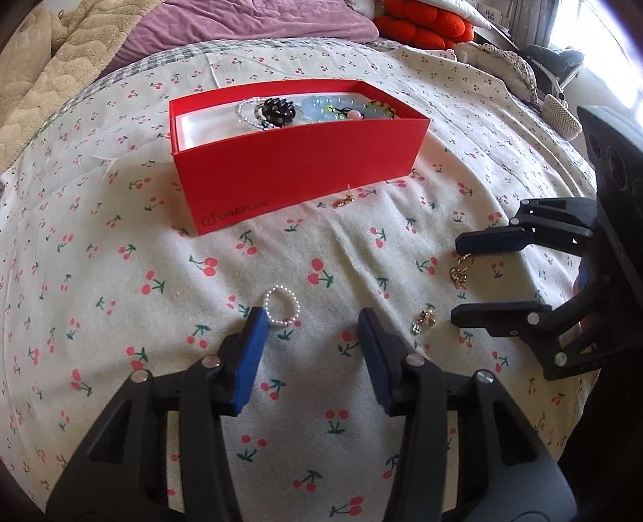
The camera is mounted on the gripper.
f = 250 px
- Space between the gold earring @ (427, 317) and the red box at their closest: 3.7 inches
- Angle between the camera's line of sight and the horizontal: 57°
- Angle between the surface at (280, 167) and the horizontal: 85°
